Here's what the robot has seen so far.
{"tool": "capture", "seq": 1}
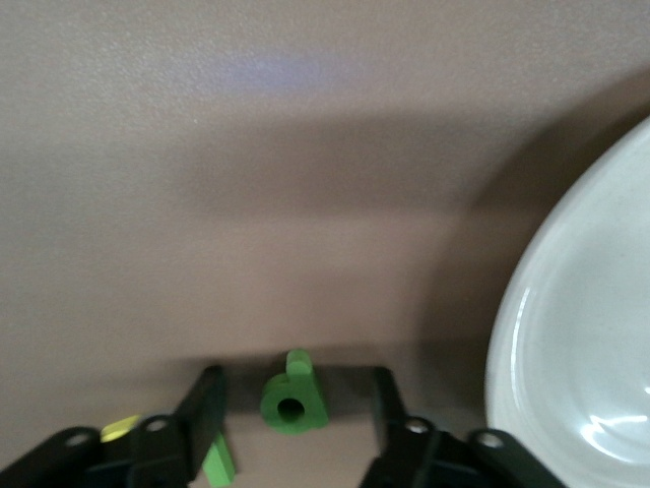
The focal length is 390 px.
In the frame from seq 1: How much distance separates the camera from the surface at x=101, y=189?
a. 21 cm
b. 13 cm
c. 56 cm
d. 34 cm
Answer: b.
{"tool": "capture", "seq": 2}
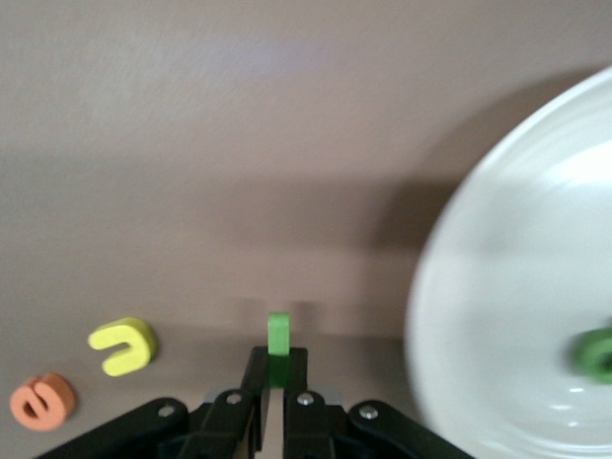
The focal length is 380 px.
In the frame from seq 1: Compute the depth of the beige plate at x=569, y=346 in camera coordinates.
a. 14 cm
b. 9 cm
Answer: a.
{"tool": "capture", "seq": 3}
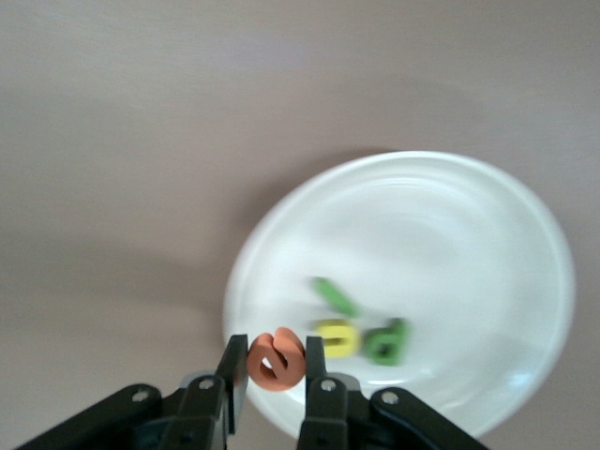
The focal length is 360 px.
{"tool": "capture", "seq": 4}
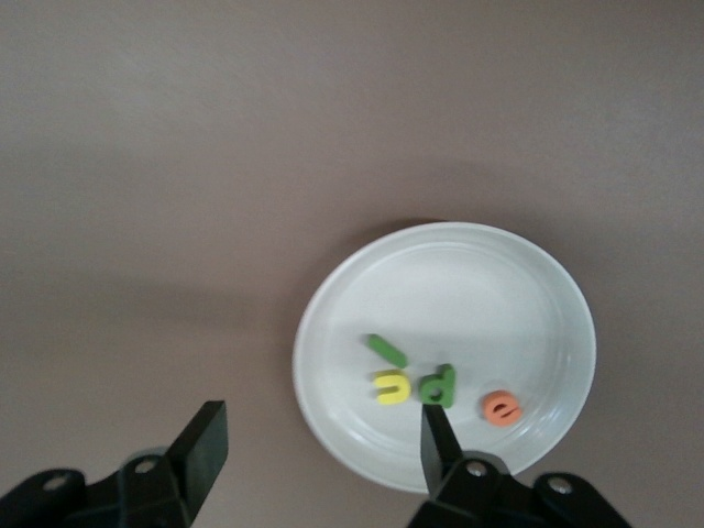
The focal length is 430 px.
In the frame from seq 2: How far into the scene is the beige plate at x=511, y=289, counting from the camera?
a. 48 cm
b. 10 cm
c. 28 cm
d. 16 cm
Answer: d.
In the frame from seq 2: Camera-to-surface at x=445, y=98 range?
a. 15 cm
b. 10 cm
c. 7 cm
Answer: a.
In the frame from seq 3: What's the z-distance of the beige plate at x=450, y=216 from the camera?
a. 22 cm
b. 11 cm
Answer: a.
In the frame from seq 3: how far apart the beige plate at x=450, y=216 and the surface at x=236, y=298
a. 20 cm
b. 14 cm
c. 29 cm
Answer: b.
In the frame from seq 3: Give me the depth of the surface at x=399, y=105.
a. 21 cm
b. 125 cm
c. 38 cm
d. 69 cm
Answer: a.
